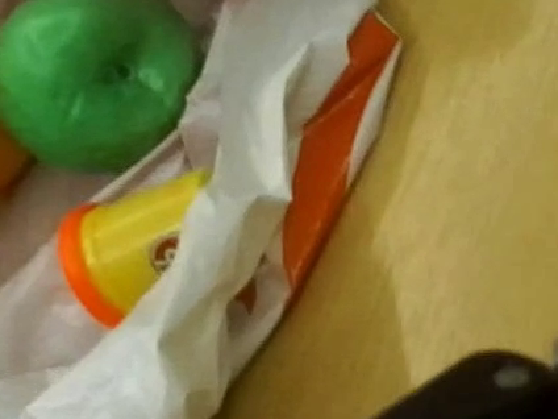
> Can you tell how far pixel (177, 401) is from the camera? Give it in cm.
29.8cm or so.
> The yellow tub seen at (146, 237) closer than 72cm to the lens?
yes
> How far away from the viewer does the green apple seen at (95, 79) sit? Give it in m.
0.395m, roughly.
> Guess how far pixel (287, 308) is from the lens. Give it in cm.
Depth: 36.9cm.
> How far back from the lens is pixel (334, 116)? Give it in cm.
Roughly 36.8cm from the viewpoint.
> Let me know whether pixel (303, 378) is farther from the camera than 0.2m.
yes
